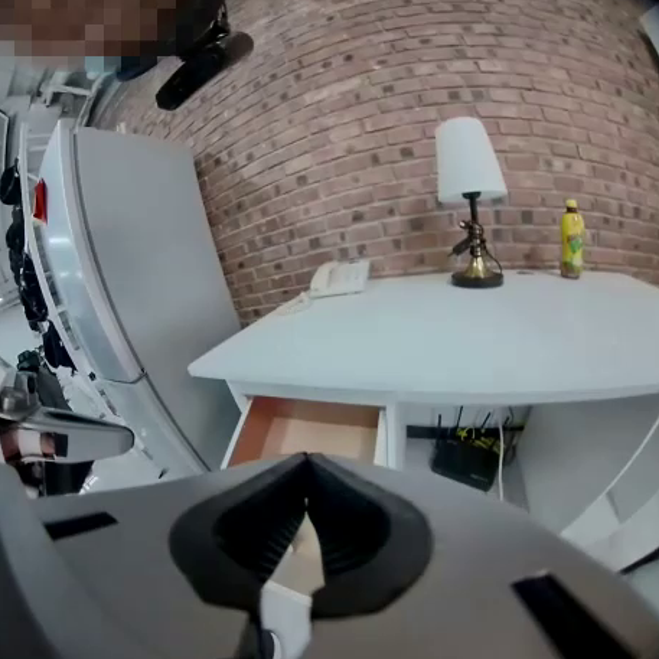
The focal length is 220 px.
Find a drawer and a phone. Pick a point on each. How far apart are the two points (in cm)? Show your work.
Drawer: at (310, 428), depth: about 47.9 cm
Phone: at (338, 276), depth: about 65.6 cm
Gap across the image: about 41.7 cm
Depth gap = 65.6 - 47.9 = 17.7 cm
Total distance = sqrt(gap across the image^2 + depth gap^2) = sqrt(41.7^2 + 17.7^2) = 45.3 cm
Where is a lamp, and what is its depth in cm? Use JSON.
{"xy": [469, 178], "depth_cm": 31.1}
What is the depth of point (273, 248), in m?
0.830
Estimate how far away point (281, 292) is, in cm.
91.0
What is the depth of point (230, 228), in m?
0.852
